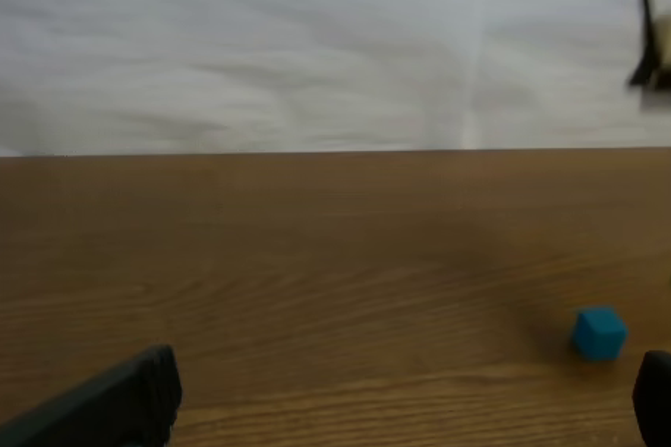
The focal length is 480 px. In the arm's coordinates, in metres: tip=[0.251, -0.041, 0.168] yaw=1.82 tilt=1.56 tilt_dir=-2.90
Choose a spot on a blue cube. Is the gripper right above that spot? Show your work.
Blue cube: pixel (598, 336)
Where the gripper would land: below the image
Offset right in the image ~ 0.142 m
Offset up in the image ~ 0.195 m
Image right, in the arm's axes = (cos(yaw), sin(yaw)) = (cos(1.82), sin(1.82)) = (-0.247, 0.969)
Image up, in the arm's axes = (-sin(yaw), cos(yaw)) = (-0.969, -0.247)
Move = offset right * image right + offset up * image up = 0.142 * (-0.247, 0.969) + 0.195 * (-0.969, -0.247) = (-0.224, 0.089) m
Goal = tip + move = (0.251, -0.041) + (-0.224, 0.089) = (0.027, 0.048) m
Distance to move = sqrt((-0.224)**2 + 0.089**2) = 0.241 m
Lined up (within 0.02 m)? 0.241 >= 0.02, so no
